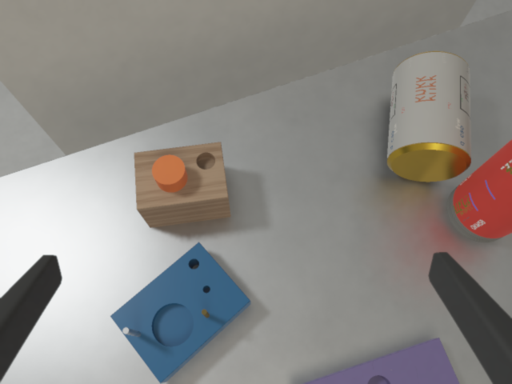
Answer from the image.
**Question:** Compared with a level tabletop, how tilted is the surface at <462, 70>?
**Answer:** Approx. 31 deg.

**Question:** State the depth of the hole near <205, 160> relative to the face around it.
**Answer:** Approx. 0.010 m.

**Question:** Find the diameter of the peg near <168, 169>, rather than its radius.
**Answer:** Approx. 0.028 m.

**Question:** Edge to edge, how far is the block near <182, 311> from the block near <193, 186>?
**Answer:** Approx. 0.028 m.

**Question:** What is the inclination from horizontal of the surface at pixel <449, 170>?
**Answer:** Approx. 90 deg.

